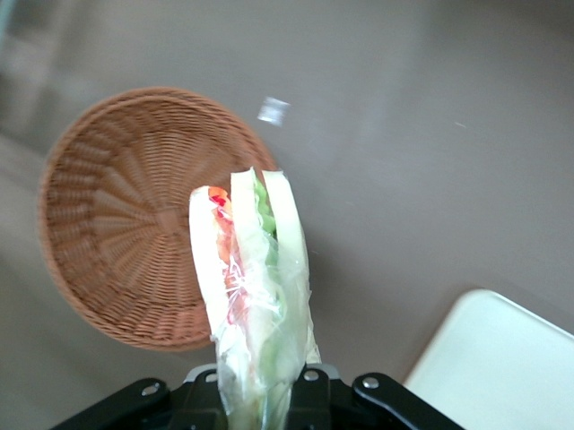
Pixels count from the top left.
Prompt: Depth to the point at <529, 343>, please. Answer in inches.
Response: 15.8 in

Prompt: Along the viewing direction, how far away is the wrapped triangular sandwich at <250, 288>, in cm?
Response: 13.0 cm

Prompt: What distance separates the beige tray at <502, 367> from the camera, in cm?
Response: 40.6 cm

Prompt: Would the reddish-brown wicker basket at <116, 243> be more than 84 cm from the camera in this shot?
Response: nope

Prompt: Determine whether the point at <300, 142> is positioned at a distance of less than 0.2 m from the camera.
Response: nope

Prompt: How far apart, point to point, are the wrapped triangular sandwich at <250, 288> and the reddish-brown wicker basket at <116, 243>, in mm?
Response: 369 mm

